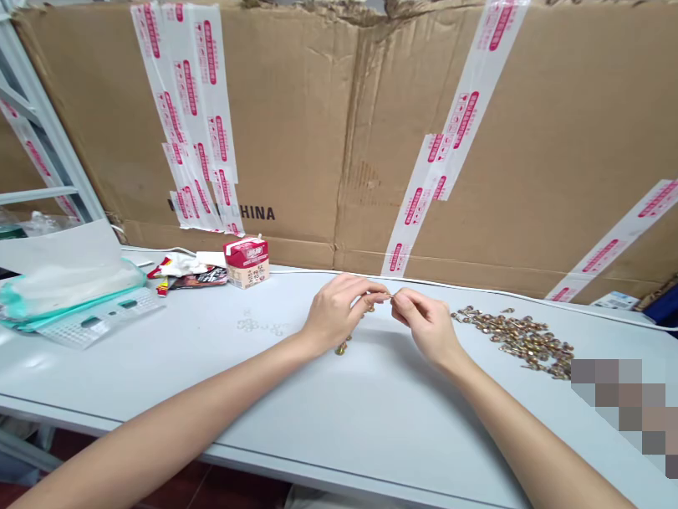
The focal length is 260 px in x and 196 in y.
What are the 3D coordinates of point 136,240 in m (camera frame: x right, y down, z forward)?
(-0.470, -0.043, 0.584)

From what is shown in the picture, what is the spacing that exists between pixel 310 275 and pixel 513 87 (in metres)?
0.455

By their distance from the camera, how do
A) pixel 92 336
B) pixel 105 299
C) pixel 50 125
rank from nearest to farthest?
pixel 92 336 < pixel 105 299 < pixel 50 125

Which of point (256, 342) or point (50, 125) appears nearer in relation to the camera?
point (256, 342)

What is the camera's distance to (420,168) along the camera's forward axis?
1.364 feet

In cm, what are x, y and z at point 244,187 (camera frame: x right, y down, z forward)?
(-17.2, -15.9, 46.9)

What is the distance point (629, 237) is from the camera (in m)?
0.442

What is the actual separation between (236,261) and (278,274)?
104 mm

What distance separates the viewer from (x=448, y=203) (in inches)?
17.26

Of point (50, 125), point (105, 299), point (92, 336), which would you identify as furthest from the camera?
point (50, 125)

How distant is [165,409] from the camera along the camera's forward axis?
0.675ft

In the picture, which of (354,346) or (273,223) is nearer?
(354,346)

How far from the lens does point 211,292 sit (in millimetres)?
436

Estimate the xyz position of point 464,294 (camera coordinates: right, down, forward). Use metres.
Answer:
(0.233, 0.100, 0.495)

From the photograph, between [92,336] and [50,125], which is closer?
[92,336]

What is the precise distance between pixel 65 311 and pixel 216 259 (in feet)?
0.777

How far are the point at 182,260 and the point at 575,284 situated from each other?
72.3 cm

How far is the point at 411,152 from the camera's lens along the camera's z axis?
15.88 inches

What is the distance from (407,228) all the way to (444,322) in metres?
0.259

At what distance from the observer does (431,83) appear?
0.351 metres

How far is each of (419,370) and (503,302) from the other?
0.885ft

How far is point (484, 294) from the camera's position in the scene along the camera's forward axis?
50.2 cm

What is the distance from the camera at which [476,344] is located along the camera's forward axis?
378mm
